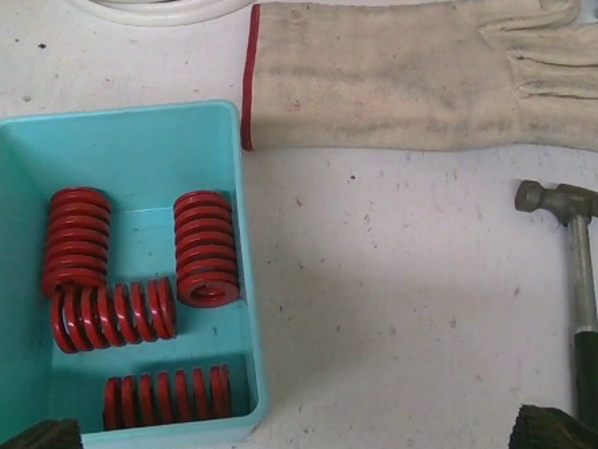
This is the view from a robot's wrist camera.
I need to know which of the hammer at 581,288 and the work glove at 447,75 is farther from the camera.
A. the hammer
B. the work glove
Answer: B.
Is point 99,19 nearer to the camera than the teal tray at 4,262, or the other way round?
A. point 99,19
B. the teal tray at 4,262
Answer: B.
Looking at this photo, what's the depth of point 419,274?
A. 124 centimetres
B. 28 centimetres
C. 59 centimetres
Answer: B.
